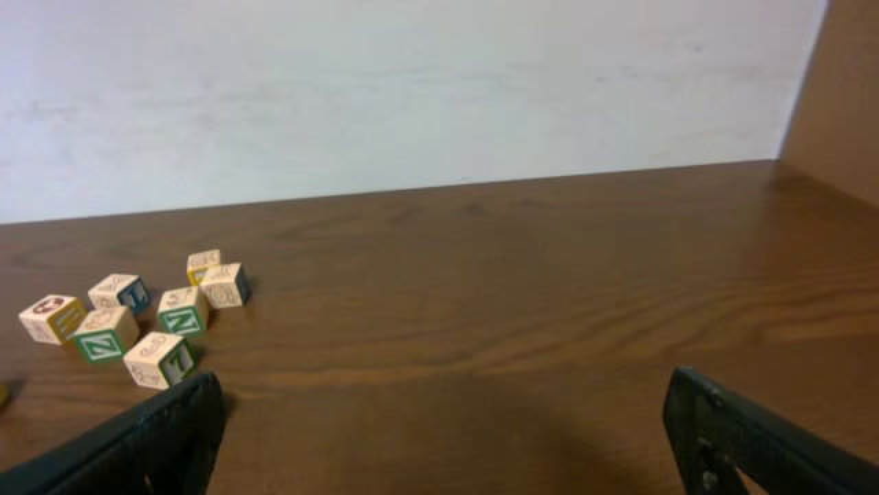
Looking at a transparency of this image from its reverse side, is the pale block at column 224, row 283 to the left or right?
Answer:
Right.
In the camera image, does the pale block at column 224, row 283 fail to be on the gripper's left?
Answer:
No.
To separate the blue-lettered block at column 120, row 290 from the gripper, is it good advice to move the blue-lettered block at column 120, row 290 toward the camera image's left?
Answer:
Yes.
